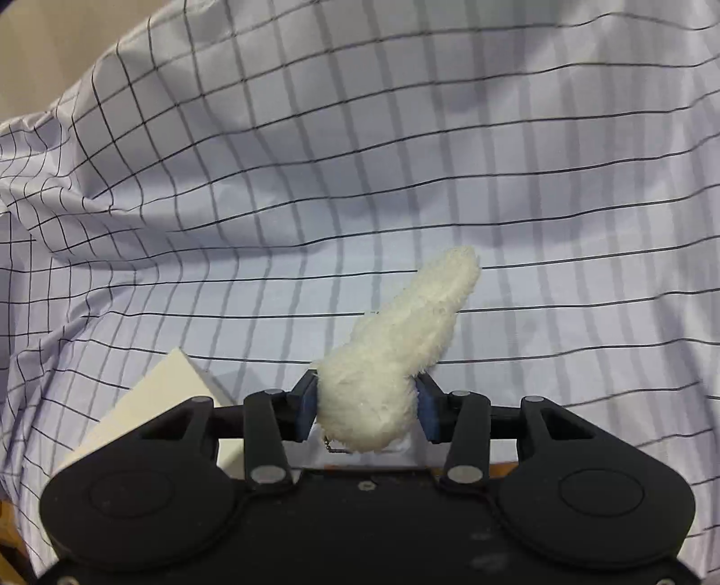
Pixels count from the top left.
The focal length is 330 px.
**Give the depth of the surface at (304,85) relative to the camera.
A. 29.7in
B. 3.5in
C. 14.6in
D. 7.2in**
D.

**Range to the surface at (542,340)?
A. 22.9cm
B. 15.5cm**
A.

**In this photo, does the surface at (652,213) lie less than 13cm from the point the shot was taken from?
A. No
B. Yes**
A.

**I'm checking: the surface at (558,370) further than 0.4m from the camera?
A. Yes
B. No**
B.

